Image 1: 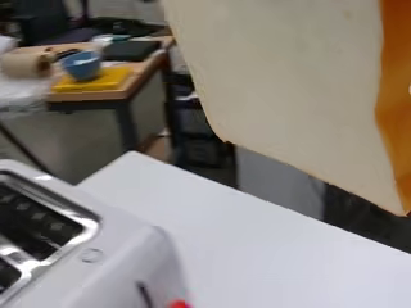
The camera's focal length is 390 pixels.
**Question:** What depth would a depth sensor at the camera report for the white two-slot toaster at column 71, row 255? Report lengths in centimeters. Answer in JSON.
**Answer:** {"value_cm": 25.6}

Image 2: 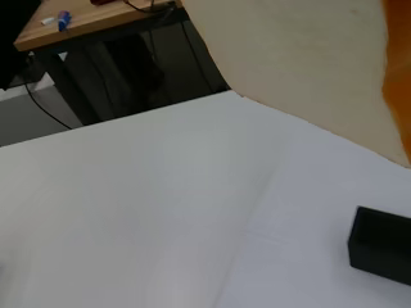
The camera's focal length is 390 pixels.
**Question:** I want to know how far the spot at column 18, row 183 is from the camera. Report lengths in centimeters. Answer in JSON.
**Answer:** {"value_cm": 61.0}

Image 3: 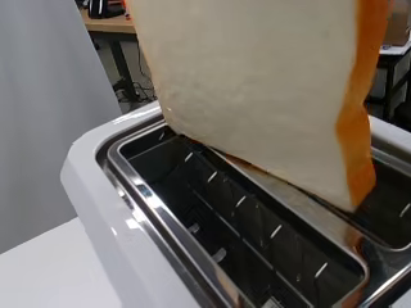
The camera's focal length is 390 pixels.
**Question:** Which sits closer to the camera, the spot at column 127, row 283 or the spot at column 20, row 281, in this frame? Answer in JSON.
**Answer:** {"value": "spot at column 127, row 283"}

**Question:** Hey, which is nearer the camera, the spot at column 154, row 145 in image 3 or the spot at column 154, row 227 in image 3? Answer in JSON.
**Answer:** {"value": "spot at column 154, row 227 in image 3"}

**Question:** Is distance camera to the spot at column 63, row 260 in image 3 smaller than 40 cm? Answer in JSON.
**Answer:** {"value": false}

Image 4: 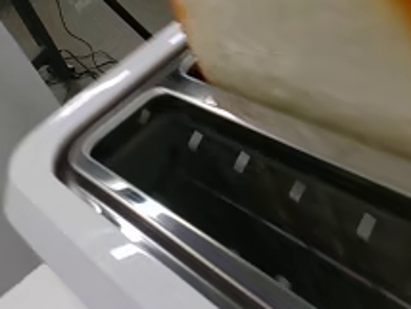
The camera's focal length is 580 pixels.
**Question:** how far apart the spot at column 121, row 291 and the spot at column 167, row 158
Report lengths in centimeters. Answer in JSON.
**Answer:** {"value_cm": 7.2}

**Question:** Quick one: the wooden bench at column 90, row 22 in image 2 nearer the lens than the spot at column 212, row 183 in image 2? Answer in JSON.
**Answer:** {"value": false}

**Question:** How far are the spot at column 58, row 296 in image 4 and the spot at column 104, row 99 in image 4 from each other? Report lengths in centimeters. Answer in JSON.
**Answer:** {"value_cm": 31.4}

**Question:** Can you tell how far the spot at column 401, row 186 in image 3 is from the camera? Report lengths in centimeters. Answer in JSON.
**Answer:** {"value_cm": 16.5}

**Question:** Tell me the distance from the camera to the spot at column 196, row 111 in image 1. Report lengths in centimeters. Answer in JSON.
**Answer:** {"value_cm": 204.3}

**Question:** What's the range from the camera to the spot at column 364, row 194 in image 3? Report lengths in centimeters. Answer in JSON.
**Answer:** {"value_cm": 16.7}

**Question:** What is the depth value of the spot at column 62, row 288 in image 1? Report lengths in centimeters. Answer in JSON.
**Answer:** {"value_cm": 23.4}

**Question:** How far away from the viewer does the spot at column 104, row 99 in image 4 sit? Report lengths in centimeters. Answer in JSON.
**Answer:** {"value_cm": 22.5}

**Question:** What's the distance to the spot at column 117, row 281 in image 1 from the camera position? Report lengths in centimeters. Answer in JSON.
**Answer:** {"value_cm": 24.1}

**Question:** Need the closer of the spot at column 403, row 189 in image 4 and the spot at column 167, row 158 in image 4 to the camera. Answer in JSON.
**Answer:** {"value": "spot at column 403, row 189 in image 4"}

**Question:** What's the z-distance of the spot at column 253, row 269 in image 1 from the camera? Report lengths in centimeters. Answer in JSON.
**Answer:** {"value_cm": 50.7}

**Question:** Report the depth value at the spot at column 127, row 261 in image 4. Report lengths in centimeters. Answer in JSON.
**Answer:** {"value_cm": 16.5}

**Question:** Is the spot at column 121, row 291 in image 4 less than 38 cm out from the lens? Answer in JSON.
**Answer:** {"value": true}

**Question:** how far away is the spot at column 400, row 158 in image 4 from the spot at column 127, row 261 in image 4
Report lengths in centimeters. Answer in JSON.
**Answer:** {"value_cm": 8.3}

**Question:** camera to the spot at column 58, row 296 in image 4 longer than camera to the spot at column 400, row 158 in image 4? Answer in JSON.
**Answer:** {"value": true}

